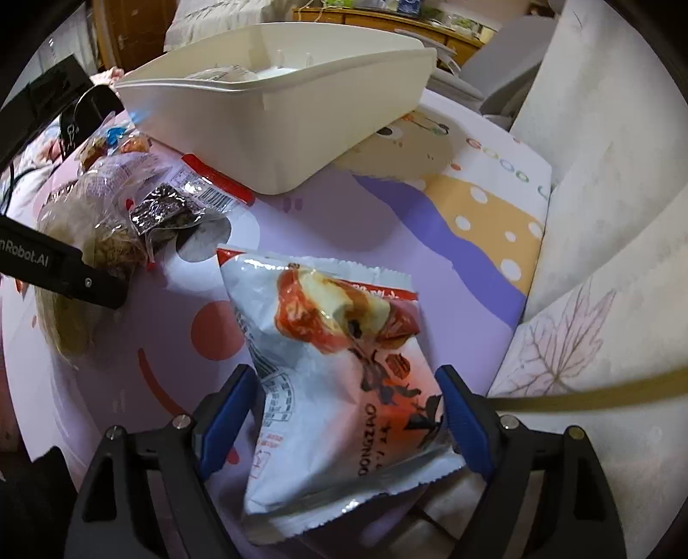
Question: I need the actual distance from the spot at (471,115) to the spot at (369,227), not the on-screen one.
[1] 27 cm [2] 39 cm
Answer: [1]

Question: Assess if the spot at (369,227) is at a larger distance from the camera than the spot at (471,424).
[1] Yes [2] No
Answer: [1]

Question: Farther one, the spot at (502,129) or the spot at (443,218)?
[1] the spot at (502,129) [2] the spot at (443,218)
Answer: [1]

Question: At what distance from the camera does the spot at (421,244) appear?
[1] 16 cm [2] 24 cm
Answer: [1]

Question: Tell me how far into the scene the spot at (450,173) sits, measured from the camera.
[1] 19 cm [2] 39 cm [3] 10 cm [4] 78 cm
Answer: [1]

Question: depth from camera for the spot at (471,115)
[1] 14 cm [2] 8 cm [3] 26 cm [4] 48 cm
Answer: [3]

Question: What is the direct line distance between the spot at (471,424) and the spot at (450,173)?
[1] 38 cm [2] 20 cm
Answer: [2]

